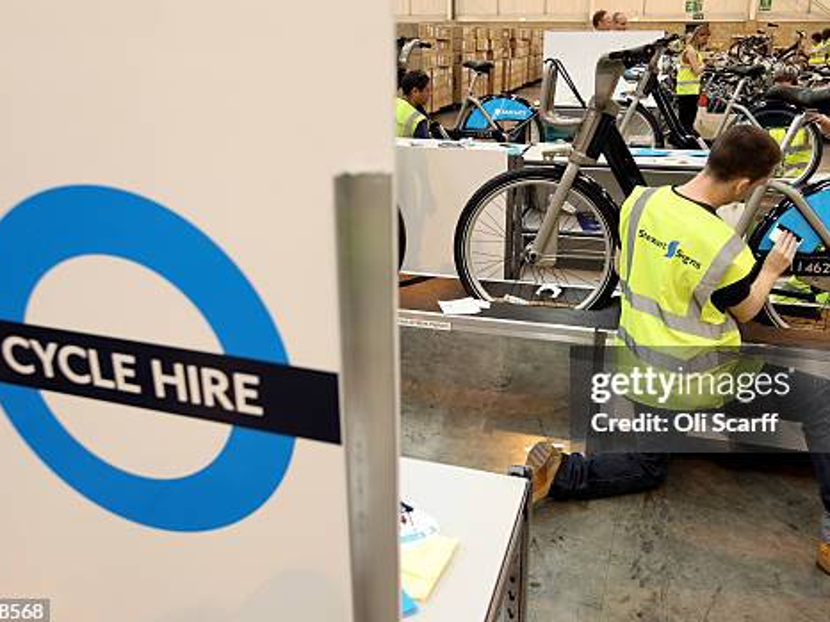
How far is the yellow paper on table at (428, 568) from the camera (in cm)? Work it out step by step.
Opposite edges: (424, 537), (424, 601)
Real size ~ 10.8 cm
Size in the image = 601 - 537 = 64 px
Focal length ~ 650 px
Distance = focal length * real size / size in the image = 650 * 10.8 / 64 = 109.7 cm
